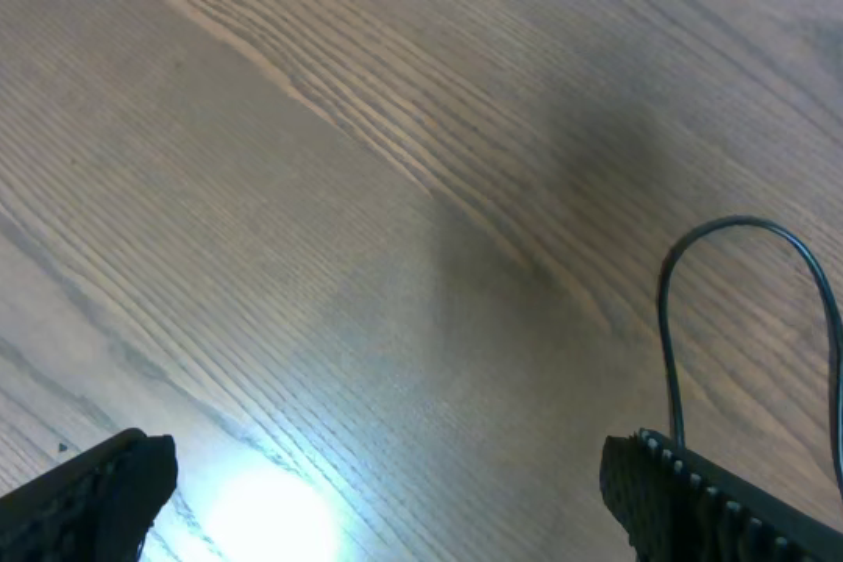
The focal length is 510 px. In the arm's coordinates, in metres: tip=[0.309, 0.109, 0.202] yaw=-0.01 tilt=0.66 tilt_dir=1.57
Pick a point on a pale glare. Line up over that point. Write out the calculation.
Pale glare: pixel (270, 522)
Where the gripper would land: (391, 409)
Error right in the picture ≈ -0.069 m
Error up in the picture ≈ -0.066 m
Picture right, in the arm's axes = (cos(yaw), sin(yaw)) = (cos(-0.01), sin(-0.01)) = (1.000, -0.010)
Picture up, in the arm's axes = (-sin(yaw), cos(yaw)) = (0.010, 1.000)
Move = error right * picture right + error up * picture up = -0.069 * (1.000, -0.010) + (-0.066) * (0.010, 1.000) = (-0.070, -0.065) m
New position = tip + move = (0.309, 0.109) + (-0.070, -0.065) = (0.239, 0.044) m
Distance to move = sqrt((-0.070)^2 + (-0.065)^2) = 0.096 m
Lined up before moving (within 0.02 m)? 0.096 >= 0.02, so no
